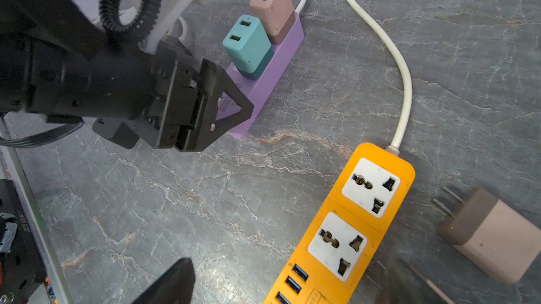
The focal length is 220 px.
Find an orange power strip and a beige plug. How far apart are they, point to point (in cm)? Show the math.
Orange power strip: pixel (342, 238), depth ≈ 16.9 cm
Beige plug: pixel (494, 238), depth ≈ 14.9 cm
Gap across the image ≈ 9.7 cm
Depth gap = 16.9 - 14.9 = 2.0 cm
Straight-line distance = sqrt(gap across the image^2 + depth gap^2) = sqrt(9.7^2 + 2.0^2) = 9.9 cm
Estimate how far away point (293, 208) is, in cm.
21.8
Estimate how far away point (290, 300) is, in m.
0.164
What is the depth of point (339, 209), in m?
0.178
